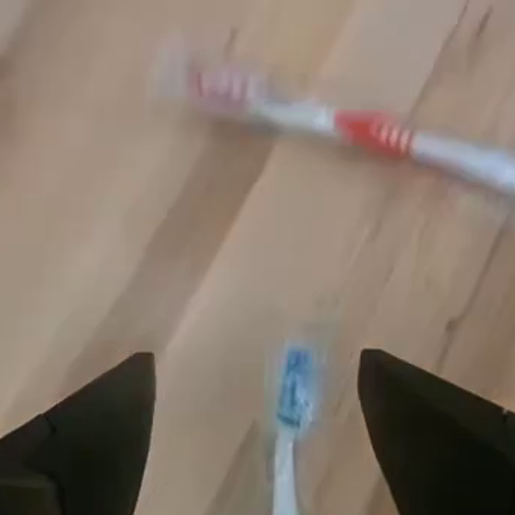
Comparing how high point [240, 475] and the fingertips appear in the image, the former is lower.
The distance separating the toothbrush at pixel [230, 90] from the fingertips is 14.0 centimeters.
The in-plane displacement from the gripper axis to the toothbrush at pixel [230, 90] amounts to 0.5 centimeters to the left and 5.9 centimeters up.
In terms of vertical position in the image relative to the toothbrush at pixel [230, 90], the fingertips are further down.
